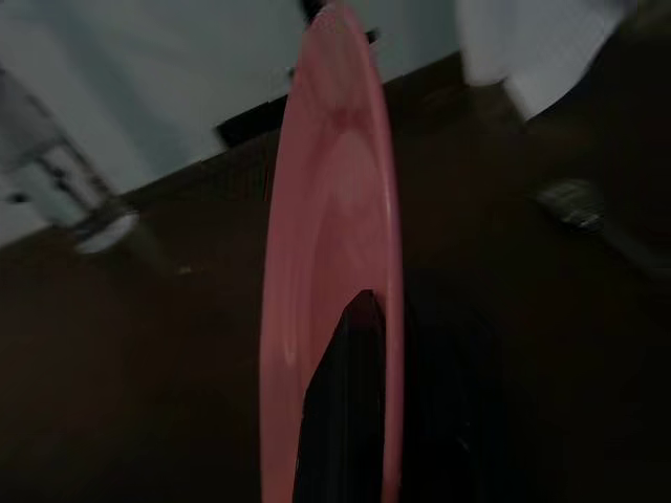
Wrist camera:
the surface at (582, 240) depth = 21.9 cm
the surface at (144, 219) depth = 48.5 cm
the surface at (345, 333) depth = 8.4 cm
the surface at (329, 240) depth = 17.3 cm
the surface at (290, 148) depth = 19.8 cm
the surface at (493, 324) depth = 20.2 cm
